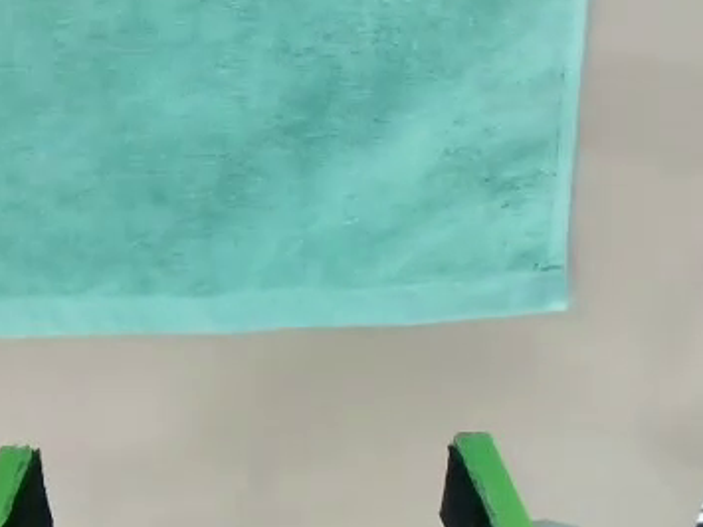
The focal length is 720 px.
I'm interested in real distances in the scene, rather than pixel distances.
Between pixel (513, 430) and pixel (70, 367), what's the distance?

Approx. 0.211 meters.

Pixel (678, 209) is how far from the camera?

Approx. 0.294 meters.

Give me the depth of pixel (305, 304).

Approx. 0.299 meters.

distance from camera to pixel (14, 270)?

Approx. 0.283 meters.

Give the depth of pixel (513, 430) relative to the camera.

Approx. 0.337 meters.

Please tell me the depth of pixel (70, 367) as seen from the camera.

Approx. 0.305 meters.

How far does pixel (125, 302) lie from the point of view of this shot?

Approx. 0.293 meters.

